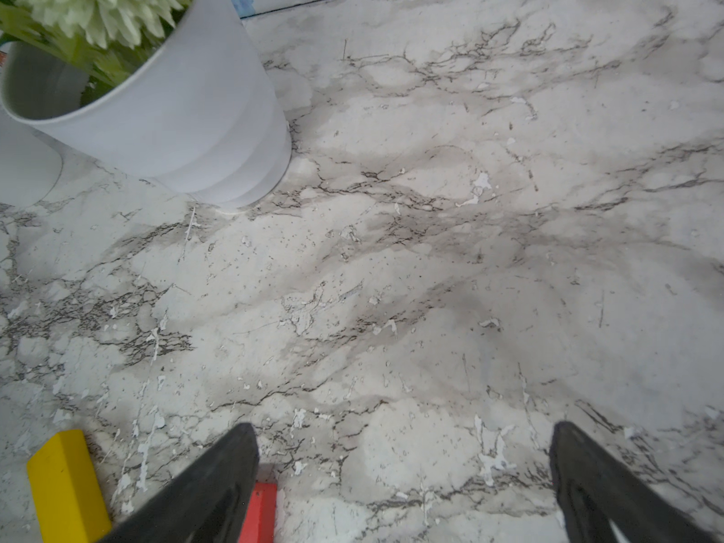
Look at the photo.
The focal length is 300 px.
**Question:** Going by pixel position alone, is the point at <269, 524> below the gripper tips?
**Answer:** Yes.

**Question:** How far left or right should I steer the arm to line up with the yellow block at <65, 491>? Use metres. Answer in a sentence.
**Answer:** In the left-right direction, the yellow block at <65, 491> is displaced from the claw by 0.215 m left.

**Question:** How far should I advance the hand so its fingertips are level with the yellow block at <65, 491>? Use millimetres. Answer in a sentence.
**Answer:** Along the tool axis, the yellow block at <65, 491> sits beyond the tool tip by 52 mm.

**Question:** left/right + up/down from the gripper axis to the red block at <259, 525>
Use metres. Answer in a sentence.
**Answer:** Aligning the claw with the red block at <259, 525> in the gripper's own frame takes 0.075 m left and 0.103 m down.

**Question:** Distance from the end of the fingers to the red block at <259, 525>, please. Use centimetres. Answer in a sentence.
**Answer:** The separation between the fingertips and the red block at <259, 525> measures 13.0 cm.

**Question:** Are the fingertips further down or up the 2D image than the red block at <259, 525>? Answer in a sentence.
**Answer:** The fingertips are further up in the 2D image.

